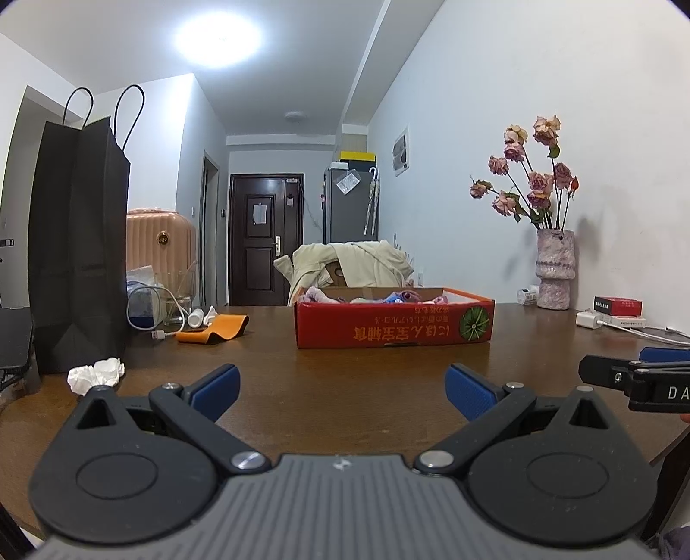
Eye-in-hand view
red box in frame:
1
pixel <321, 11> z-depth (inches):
68.0
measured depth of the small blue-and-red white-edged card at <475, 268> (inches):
small blue-and-red white-edged card not found
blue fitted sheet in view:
0
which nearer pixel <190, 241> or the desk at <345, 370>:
desk at <345, 370>
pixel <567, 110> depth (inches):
29.4
